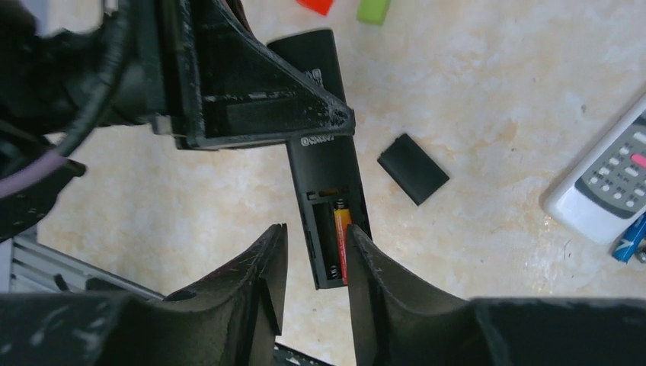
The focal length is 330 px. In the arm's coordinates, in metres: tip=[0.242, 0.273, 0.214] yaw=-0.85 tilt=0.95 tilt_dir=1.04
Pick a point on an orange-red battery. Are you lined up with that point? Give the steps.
Orange-red battery: at (342, 211)
Spot straight below the gripper: (396, 207)
Gap right in the image ≈ -0.003 m
Gap up in the image ≈ 0.005 m
Image right, in the arm's axes = (cos(yaw), sin(yaw)) = (cos(-0.85), sin(-0.85)) = (0.660, -0.751)
Image up, in the arm's axes = (-sin(yaw), cos(yaw)) = (0.751, 0.660)
Move = gap right × image right + gap up × image up = -0.003 × (0.660, -0.751) + 0.005 × (0.751, 0.660) = (0.002, 0.006) m
Goal = tip + move = (0.242, 0.273) + (0.002, 0.006) = (0.244, 0.279) m
Length of the move = √(0.002² + 0.006²) = 0.006 m
Lined up (within 0.02 m)? 0.006 < 0.02, so yes
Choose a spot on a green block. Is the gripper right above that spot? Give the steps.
Green block: at (373, 14)
Spot straight below the gripper: (396, 207)
Gap right in the image ≈ -0.017 m
Gap up in the image ≈ 0.187 m
Image right, in the arm's axes = (cos(yaw), sin(yaw)) = (cos(-0.85), sin(-0.85)) = (0.660, -0.751)
Image up, in the arm's axes = (-sin(yaw), cos(yaw)) = (0.751, 0.660)
Move = gap right × image right + gap up × image up = -0.017 × (0.660, -0.751) + 0.187 × (0.751, 0.660) = (0.129, 0.136) m
Goal = tip + move = (0.242, 0.273) + (0.129, 0.136) = (0.371, 0.409) m
Length of the move = √(0.129² + 0.136²) = 0.187 m
Lined up (within 0.02 m)? 0.187 ≥ 0.02, so no
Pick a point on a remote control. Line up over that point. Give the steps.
Remote control: at (595, 202)
Spot straight below the gripper: (396, 207)
Gap right in the image ≈ 0.158 m
Gap up in the image ≈ 0.009 m
Image right, in the arm's axes = (cos(yaw), sin(yaw)) = (cos(-0.85), sin(-0.85)) = (0.660, -0.751)
Image up, in the arm's axes = (-sin(yaw), cos(yaw)) = (0.751, 0.660)
Move = gap right × image right + gap up × image up = 0.158 × (0.660, -0.751) + 0.009 × (0.751, 0.660) = (0.111, -0.113) m
Goal = tip + move = (0.242, 0.273) + (0.111, -0.113) = (0.353, 0.160) m
Length of the move = √(0.111² + (-0.113)²) = 0.158 m
Lined up already (within 0.02 m)? 0.158 ≥ 0.02, so no
